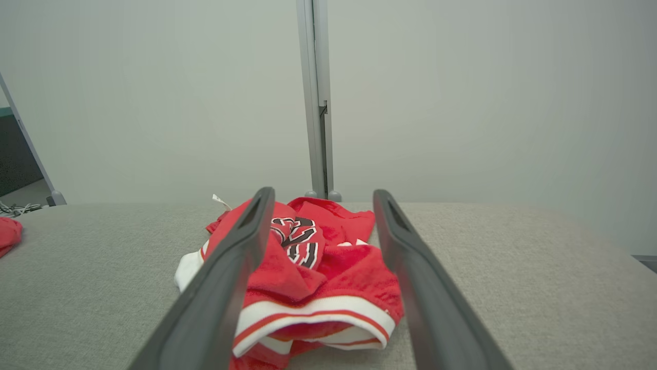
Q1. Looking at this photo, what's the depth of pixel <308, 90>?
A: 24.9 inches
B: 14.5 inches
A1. A

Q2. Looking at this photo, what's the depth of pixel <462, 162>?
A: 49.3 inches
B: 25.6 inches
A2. B

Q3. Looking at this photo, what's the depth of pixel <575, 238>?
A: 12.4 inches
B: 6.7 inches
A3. A

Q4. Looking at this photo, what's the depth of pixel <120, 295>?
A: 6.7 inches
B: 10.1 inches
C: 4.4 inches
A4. B

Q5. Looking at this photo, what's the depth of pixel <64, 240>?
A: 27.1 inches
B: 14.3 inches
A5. B

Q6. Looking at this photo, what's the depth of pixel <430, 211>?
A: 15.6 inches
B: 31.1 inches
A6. A

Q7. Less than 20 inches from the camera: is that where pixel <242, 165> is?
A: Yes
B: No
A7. B

